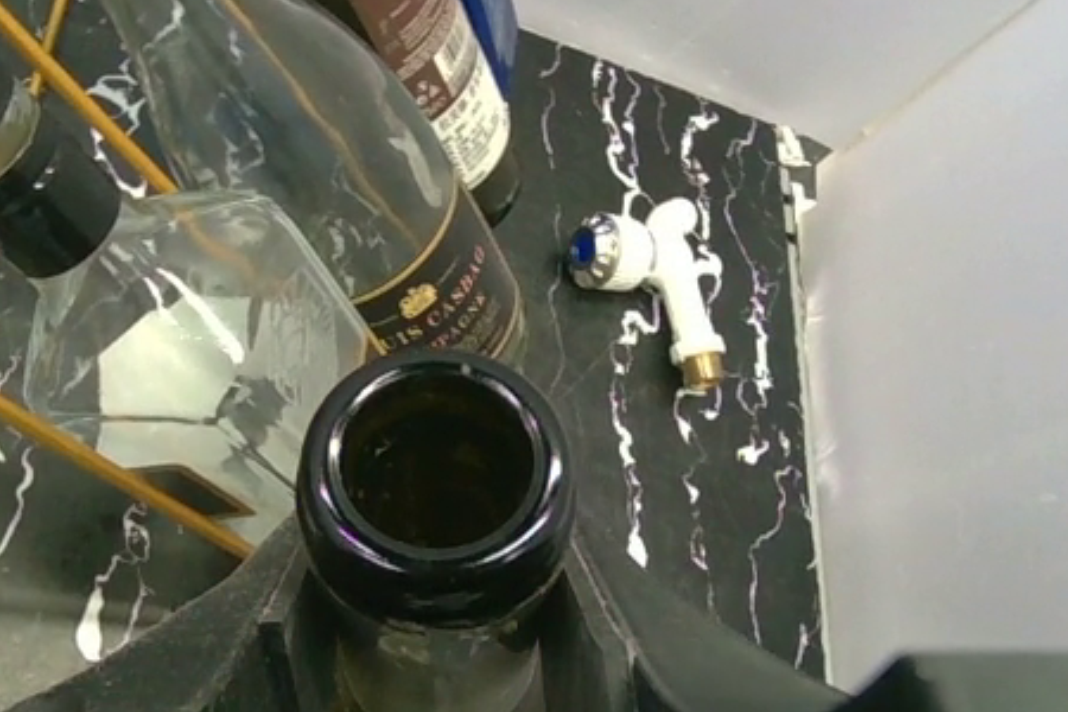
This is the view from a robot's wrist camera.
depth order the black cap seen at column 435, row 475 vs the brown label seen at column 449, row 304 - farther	the brown label
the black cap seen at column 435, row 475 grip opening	3 centimeters
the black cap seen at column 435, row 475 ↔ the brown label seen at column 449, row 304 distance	24 centimeters
